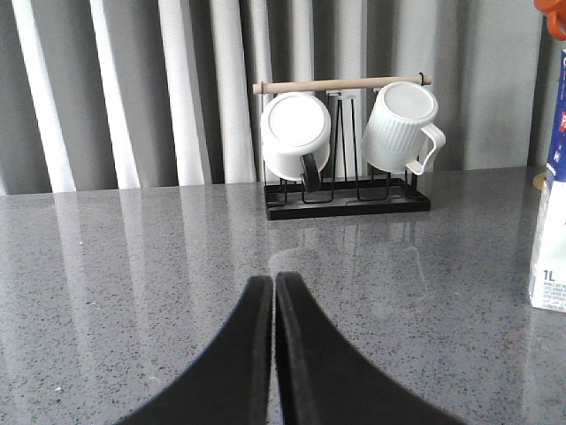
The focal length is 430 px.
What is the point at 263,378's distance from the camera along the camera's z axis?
7.2 cm

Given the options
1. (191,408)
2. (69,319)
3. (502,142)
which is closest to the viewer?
(191,408)

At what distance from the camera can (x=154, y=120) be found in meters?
0.769

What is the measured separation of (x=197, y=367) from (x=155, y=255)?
443 mm

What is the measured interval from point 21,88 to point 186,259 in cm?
52.4

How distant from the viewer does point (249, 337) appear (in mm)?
80

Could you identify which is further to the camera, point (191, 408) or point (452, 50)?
point (452, 50)

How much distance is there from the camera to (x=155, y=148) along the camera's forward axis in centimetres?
77.6

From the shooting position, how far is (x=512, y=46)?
74.3 centimetres

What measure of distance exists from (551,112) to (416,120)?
407 mm

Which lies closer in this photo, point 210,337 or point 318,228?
point 210,337

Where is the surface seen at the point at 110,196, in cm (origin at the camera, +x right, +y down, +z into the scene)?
(-28.9, 0.5, 73.0)

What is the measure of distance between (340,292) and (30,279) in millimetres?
318

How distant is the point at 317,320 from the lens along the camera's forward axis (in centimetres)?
8.5

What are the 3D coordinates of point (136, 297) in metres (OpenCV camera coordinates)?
(-0.136, 0.097, 0.404)

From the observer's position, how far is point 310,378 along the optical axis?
68mm

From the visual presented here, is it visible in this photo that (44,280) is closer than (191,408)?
No

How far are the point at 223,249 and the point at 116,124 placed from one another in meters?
0.372

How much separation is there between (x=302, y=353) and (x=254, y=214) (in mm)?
541

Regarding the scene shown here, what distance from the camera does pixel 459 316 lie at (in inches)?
13.79

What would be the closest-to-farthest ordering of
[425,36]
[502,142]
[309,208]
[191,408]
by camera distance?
[191,408], [309,208], [425,36], [502,142]

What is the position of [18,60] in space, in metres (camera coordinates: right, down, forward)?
(-0.457, -0.228, 0.754)

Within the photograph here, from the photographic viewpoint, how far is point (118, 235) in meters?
0.561
